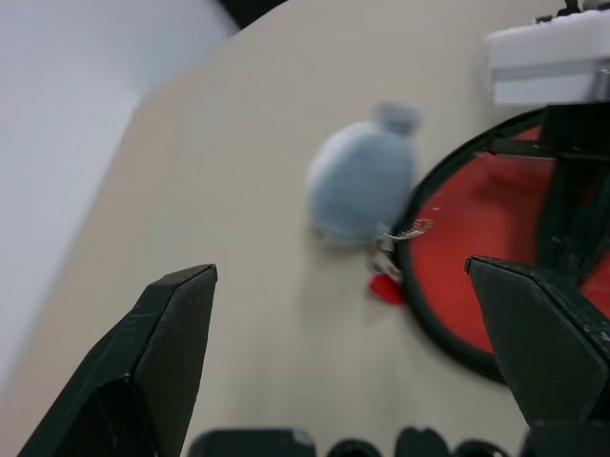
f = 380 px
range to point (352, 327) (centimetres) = 24.3
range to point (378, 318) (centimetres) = 23.7
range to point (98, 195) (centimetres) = 61.1
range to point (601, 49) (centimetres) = 10.9
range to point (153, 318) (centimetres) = 6.9
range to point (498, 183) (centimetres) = 23.1
